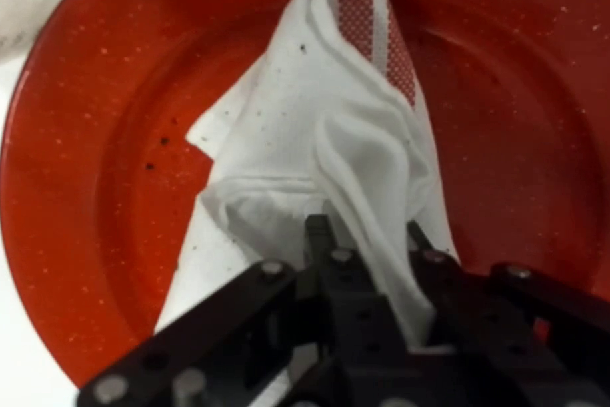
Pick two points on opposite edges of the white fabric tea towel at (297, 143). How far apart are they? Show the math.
Real size ≈ 8.8 cm
Endpoints: (187, 136), (435, 152)
Size in pixels = √((435 − 187)² + (152 − 136)²) = 249 px
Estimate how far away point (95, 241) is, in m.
0.19
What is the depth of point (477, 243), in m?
0.19
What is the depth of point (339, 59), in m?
0.15
